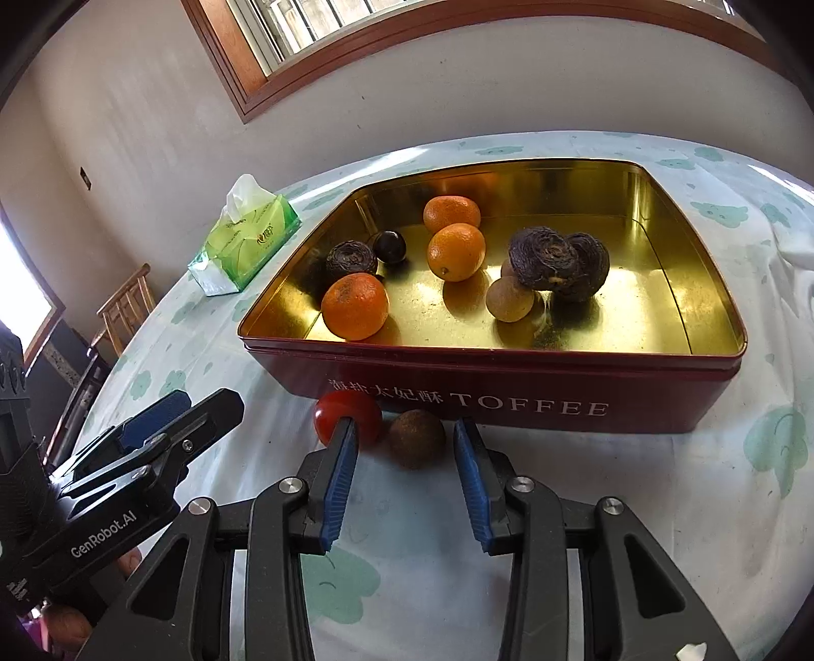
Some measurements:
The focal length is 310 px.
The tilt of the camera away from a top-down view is 47°.
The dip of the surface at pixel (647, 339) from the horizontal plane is 1°.
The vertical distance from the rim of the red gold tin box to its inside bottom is 5cm.
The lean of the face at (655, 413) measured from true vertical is 1°.
